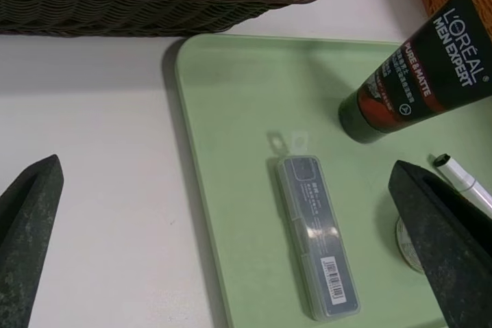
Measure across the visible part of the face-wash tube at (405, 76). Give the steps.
Actual span ≈ 12.3 cm
Endpoints: (340, 107), (489, 37)
Span in pixels = √((489 - 340)² + (107 - 37)²) = 165 px
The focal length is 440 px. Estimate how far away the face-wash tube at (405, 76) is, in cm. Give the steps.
Distance from the camera = focal length · actual span / span in pixels = 440 · 12.3 / 165 = 32.8 cm
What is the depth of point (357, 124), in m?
0.38
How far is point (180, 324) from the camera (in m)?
0.29
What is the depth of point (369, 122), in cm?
37.0
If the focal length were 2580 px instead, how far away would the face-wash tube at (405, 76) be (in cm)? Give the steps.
Distance from the camera = focal length · actual span / span in pixels = 2580 · 12.3 / 165 = 192.3 cm
